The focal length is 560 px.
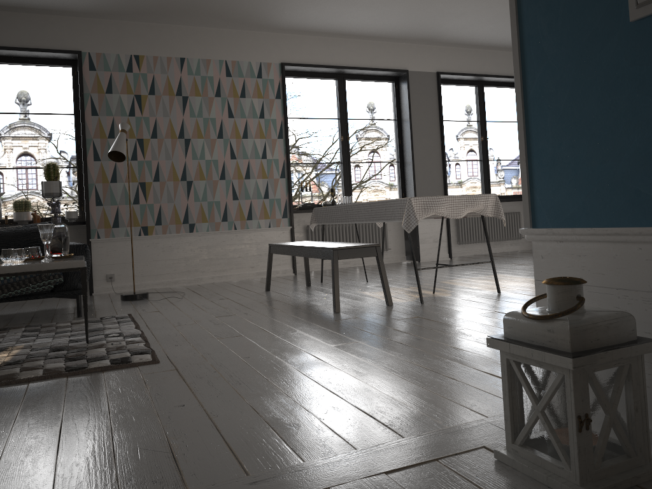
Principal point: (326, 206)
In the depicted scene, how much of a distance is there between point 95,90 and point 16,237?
6.72 feet

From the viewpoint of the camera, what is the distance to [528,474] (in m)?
1.39

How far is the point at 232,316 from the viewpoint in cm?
407

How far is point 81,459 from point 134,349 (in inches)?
54.9

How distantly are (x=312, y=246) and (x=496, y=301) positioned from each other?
4.70 ft

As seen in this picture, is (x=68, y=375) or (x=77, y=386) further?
(x=68, y=375)

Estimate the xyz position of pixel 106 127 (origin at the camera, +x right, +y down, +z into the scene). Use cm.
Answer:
(-240, -86, 616)

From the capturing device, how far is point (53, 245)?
371cm

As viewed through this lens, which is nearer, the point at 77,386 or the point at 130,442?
the point at 130,442

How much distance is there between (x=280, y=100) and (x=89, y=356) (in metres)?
4.60

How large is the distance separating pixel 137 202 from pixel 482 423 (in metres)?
5.23

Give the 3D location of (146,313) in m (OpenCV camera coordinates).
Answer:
(-1.42, 0.85, 4.46)

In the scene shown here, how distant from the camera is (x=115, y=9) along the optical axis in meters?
5.93

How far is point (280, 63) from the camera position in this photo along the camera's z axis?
6.99 metres

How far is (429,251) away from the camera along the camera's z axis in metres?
7.72

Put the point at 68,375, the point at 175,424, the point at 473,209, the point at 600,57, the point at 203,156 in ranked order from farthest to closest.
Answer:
1. the point at 203,156
2. the point at 473,209
3. the point at 68,375
4. the point at 175,424
5. the point at 600,57

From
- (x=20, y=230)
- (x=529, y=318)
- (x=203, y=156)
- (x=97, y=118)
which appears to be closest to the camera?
(x=529, y=318)

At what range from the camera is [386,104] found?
4322cm

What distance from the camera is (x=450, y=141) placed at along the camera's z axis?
149ft

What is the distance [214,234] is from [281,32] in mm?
2625

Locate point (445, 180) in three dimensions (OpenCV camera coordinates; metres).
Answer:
(1.66, -0.35, 7.84)

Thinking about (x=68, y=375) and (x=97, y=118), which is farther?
(x=97, y=118)

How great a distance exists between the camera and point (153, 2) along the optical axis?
5.81 metres
